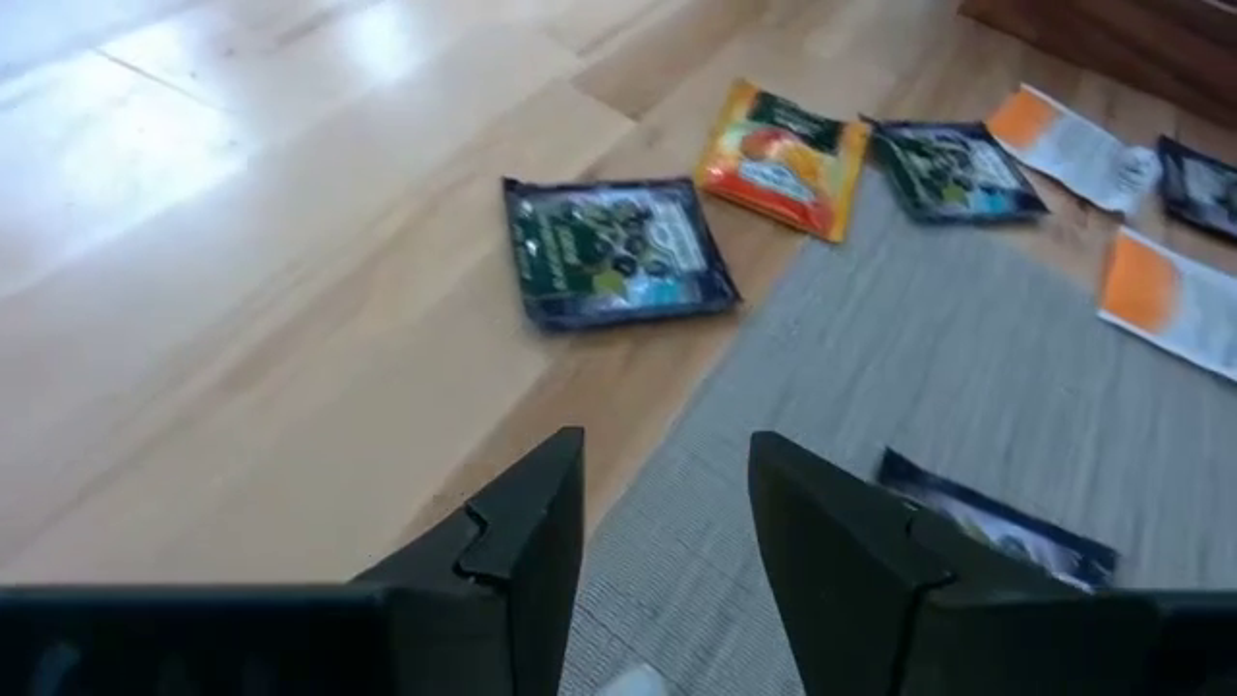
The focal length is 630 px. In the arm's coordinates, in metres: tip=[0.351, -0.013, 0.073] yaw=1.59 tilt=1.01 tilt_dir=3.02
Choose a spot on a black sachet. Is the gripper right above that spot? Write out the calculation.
Black sachet: at (619, 248)
Where the gripper would land: (605, 580)
Gap right in the image: about 0.001 m
Gap up in the image: about 0.111 m
Image right, in the arm's axes = (cos(yaw), sin(yaw)) = (cos(1.59), sin(1.59)) = (-0.019, 1.000)
Image up, in the arm's axes = (-sin(yaw), cos(yaw)) = (-1.000, -0.019)
Move = gap right * image right + gap up * image up = 0.001 * (-0.019, 1.000) + 0.111 * (-1.000, -0.019) = (-0.111, -0.001) m
Target = tip + move = (0.351, -0.013) + (-0.111, -0.001) = (0.240, -0.014) m
Distance to move = sqrt((-0.111)^2 + (-0.001)^2) = 0.111 m
Lined up (within 0.02 m)? 0.111 >= 0.02, so no
